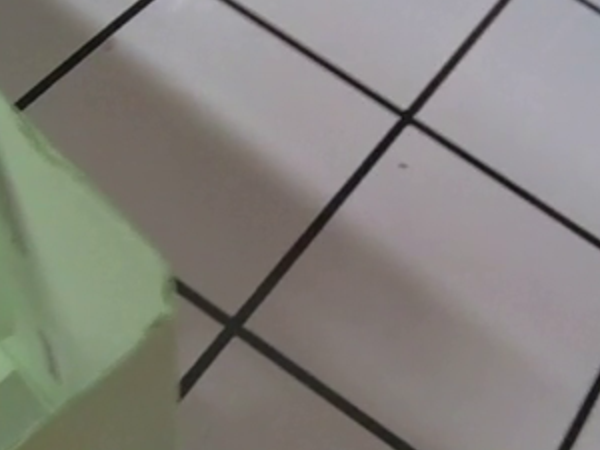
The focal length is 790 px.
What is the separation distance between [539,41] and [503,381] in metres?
0.142

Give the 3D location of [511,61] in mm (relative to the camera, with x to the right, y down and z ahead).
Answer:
(79, -61, 300)

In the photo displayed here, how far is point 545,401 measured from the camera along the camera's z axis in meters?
0.233

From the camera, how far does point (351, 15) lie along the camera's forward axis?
299 mm

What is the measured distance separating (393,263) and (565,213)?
0.218ft

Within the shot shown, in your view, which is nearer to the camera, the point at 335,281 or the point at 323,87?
the point at 335,281

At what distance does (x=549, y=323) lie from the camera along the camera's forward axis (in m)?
0.247

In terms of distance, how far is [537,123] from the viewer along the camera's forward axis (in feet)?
0.941

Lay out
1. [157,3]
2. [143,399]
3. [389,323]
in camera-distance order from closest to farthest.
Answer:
1. [143,399]
2. [389,323]
3. [157,3]

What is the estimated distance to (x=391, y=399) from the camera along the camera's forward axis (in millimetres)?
227

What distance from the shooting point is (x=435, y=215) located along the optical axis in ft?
0.855

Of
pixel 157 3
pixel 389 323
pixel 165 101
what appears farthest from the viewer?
pixel 157 3

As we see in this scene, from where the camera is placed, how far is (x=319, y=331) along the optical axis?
9.21 inches

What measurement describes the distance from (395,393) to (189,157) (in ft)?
0.326

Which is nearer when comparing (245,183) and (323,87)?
(245,183)

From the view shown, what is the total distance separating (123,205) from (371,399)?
0.096m

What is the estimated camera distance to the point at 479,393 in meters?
0.232

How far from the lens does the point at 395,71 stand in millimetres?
289

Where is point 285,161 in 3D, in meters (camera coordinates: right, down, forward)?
(-0.005, -0.021, 0.262)

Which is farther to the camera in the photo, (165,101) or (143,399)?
(165,101)

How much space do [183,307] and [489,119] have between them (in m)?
0.130

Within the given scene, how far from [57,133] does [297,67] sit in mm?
85

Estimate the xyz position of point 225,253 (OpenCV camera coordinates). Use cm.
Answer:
(-2.3, 0.9, 24.2)
